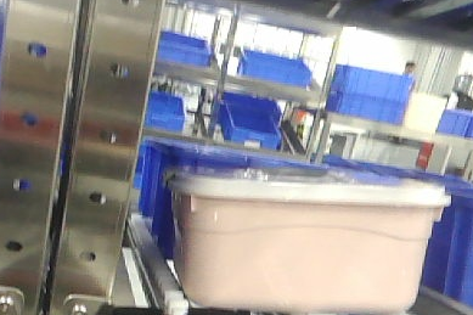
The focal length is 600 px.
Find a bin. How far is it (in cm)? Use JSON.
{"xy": [304, 240], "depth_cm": 63.7}
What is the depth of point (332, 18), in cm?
115.3
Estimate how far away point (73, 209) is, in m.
0.460
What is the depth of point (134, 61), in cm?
43.3
